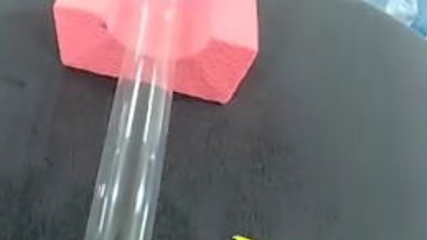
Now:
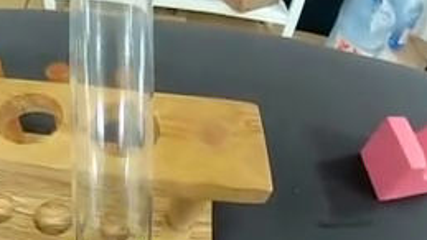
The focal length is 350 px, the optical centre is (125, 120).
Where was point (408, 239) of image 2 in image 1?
[73, 129]
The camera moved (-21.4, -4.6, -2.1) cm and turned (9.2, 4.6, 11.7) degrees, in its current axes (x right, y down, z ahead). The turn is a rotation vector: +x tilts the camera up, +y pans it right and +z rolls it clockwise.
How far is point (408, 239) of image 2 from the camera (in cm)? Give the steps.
Same point in image 1: (73, 129)
Lens distortion: too large to triangulate
Depth by eye ≈ 16.2 cm
